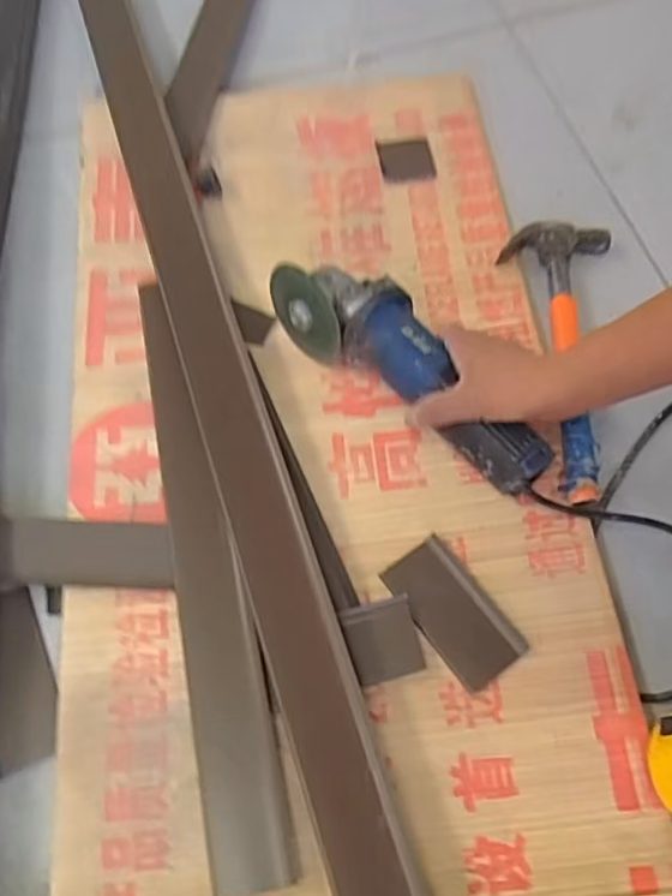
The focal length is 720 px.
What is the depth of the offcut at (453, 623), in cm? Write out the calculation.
Opposite edges: (405, 554), (503, 672)
Real span ≈ 12.2 cm
Apparent span = √((503 − 405)² + (672 − 554)²) = 153 px
Depth = focal length × real span ÷ apparent span = 720 × 12.2 ÷ 153 = 57.4 cm
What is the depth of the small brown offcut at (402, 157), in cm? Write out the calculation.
Opposite edges: (378, 159), (433, 160)
Real span ≈ 6.0 cm
Apparent span = √((433 − 378)² + (160 − 159)²) = 55 px
Depth = focal length × real span ÷ apparent span = 720 × 6.0 ÷ 55 = 78.5 cm
